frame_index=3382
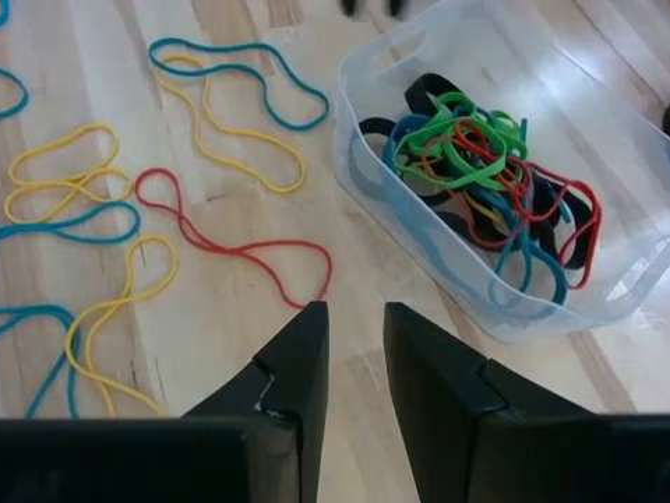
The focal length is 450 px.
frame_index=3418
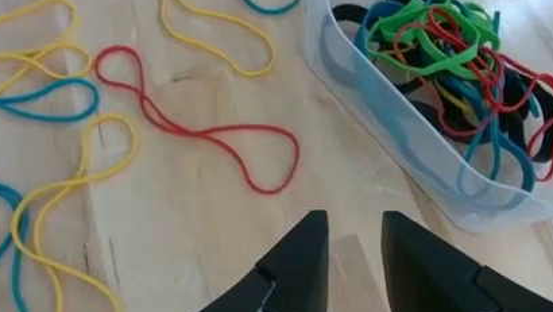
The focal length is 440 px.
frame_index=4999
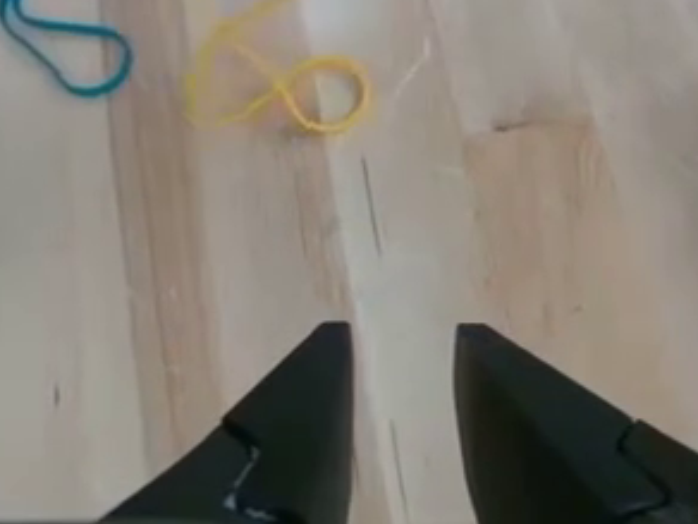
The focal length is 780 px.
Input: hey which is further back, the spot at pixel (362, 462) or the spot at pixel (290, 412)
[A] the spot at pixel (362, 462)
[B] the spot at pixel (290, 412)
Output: A
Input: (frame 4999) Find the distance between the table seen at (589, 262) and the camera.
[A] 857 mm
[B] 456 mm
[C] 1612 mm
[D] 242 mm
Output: D
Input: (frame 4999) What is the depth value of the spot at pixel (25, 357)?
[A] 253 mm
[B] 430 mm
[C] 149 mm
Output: A
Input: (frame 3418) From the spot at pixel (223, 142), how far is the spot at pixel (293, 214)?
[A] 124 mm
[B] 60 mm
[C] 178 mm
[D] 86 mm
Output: B
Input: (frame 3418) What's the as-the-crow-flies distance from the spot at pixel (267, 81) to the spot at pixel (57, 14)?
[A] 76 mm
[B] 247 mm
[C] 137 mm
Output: C
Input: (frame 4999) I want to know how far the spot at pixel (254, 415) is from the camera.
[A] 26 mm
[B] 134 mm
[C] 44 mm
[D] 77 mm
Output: D
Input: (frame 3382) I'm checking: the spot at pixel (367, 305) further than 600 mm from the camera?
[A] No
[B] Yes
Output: A
